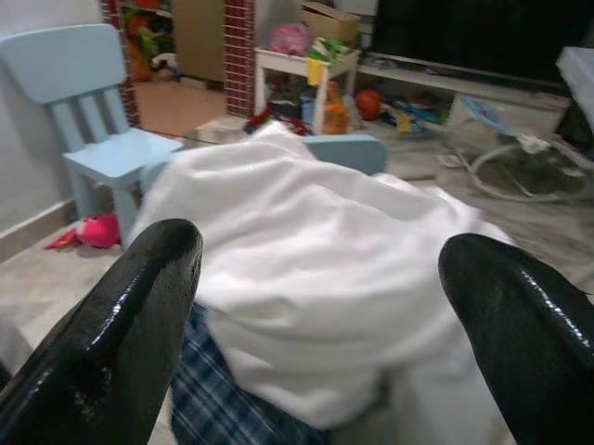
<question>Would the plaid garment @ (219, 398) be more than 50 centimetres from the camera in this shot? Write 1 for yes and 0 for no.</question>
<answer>0</answer>
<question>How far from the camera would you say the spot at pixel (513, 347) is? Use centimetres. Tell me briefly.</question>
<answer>The depth of the spot at pixel (513, 347) is 7.4 centimetres.</answer>
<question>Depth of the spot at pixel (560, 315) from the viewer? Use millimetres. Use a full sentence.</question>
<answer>In camera coordinates, the spot at pixel (560, 315) has a depth of 64 millimetres.</answer>
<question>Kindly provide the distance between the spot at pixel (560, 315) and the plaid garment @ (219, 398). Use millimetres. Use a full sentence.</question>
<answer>The segment joining the spot at pixel (560, 315) and the plaid garment @ (219, 398) has a length of 239 millimetres.</answer>
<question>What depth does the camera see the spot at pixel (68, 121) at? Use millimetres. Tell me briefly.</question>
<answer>The spot at pixel (68, 121) sits 1202 millimetres from the camera.</answer>
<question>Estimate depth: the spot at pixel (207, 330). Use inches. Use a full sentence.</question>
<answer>In this image, the depth of the spot at pixel (207, 330) is roughly 10.3 inches.</answer>
